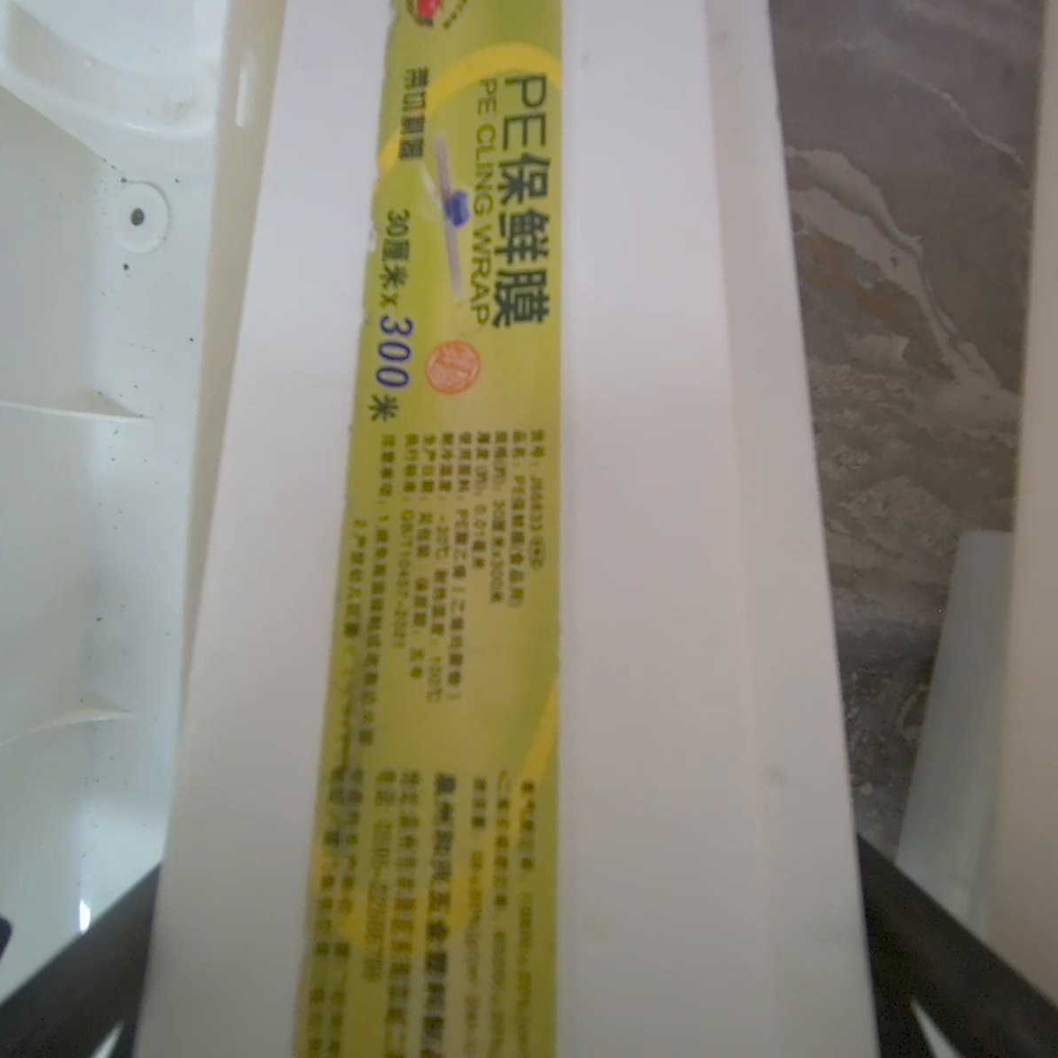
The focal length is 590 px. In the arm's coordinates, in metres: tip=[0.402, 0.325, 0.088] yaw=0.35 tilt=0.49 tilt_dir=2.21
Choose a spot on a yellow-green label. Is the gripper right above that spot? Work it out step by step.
Yellow-green label: pixel (427, 975)
Going straight down, the gripper lands at: (529, 859)
Offset right in the image: about -0.006 m
Offset up in the image: about 0.003 m
Image right, in the arm's axes = (cos(yaw), sin(yaw)) = (cos(0.35), sin(0.35)) = (0.939, 0.343)
Image up, in the arm's axes = (-sin(yaw), cos(yaw)) = (-0.343, 0.939)
Move = offset right * image right + offset up * image up = -0.006 * (0.939, 0.343) + 0.003 * (-0.343, 0.939) = (-0.007, 0.001) m
Goal = tip + move = (0.402, 0.325) + (-0.007, 0.001) = (0.395, 0.326) m
Length of the move = sqrt((-0.007)^2 + 0.001^2) = 0.007 m
Lined up (within 0.02 m)? 0.007 < 0.02, so yes
